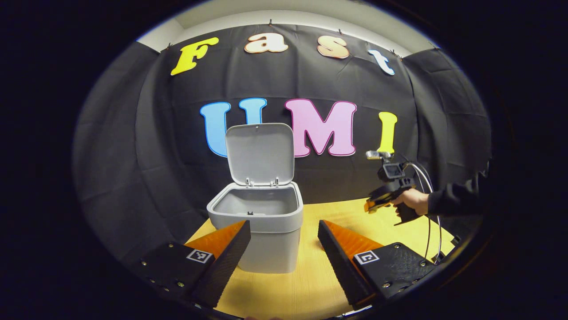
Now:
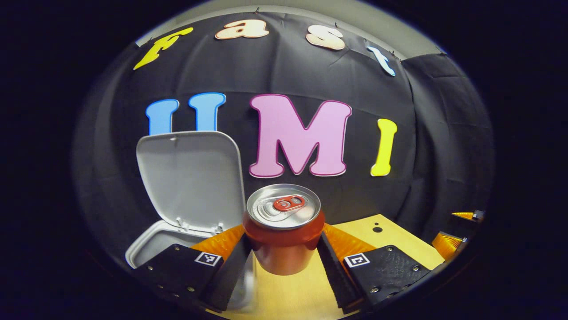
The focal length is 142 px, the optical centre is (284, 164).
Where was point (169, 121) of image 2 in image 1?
[223, 118]
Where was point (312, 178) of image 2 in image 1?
[330, 157]
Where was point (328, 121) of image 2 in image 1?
[339, 116]
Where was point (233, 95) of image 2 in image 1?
[271, 99]
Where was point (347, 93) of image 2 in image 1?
[353, 94]
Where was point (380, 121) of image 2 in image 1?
[381, 114]
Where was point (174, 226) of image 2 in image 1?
[242, 185]
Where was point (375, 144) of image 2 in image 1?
[378, 132]
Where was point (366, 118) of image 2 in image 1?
[369, 112]
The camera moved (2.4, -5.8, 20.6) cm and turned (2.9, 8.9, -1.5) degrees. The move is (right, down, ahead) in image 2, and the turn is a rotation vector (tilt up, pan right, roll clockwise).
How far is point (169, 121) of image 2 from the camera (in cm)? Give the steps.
Match in image 1: (223, 118)
Lens distortion: too large to triangulate
Depth ≈ 35.0 cm
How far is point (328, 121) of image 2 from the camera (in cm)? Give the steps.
Match in image 1: (339, 116)
Lens distortion: too large to triangulate
Depth ≈ 45.2 cm
